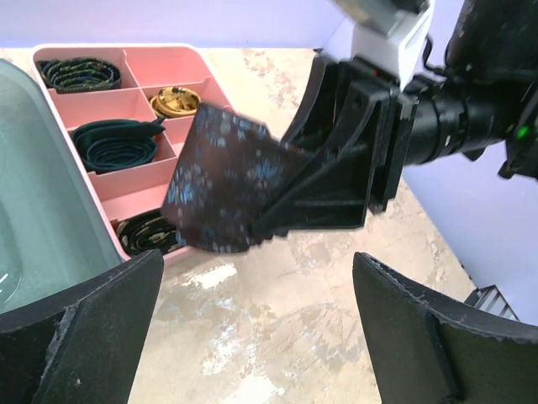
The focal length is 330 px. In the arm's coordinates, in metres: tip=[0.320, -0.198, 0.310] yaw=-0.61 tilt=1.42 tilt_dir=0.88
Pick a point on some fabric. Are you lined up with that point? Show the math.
Fabric: pixel (232, 168)
Spot straight below the gripper: (152, 349)
Error right in the picture ~ -0.009 m (as if seen from straight overhead; perspective puts the point's pixel right of the landing spot)
Error up in the picture ~ 0.060 m
Picture right, in the arm's axes = (cos(yaw), sin(yaw)) = (cos(-0.61), sin(-0.61)) = (0.820, -0.573)
Picture up, in the arm's axes = (-sin(yaw), cos(yaw)) = (0.573, 0.820)
Move = error right * picture right + error up * picture up = -0.009 * (0.820, -0.573) + 0.060 * (0.573, 0.820) = (0.027, 0.054) m
New position = tip + move = (0.320, -0.198) + (0.027, 0.054) = (0.347, -0.144) m
Distance to move = sqrt(0.027**2 + 0.054**2) = 0.060 m
Lined up (within 0.02 m)? 0.060 >= 0.02, so no
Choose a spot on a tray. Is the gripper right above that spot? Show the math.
Tray: pixel (123, 194)
Spot straight below the gripper: (152, 349)
Error right in the picture ~ -0.073 m
Error up in the picture ~ 0.186 m
Picture right, in the arm's axes = (cos(yaw), sin(yaw)) = (cos(-0.61), sin(-0.61)) = (0.820, -0.573)
Picture up, in the arm's axes = (-sin(yaw), cos(yaw)) = (0.573, 0.820)
Move = error right * picture right + error up * picture up = -0.073 * (0.820, -0.573) + 0.186 * (0.573, 0.820) = (0.047, 0.194) m
New position = tip + move = (0.320, -0.198) + (0.047, 0.194) = (0.367, -0.004) m
Distance to move = sqrt(0.047**2 + 0.194**2) = 0.200 m
Lined up (within 0.02 m)? 0.200 >= 0.02, so no
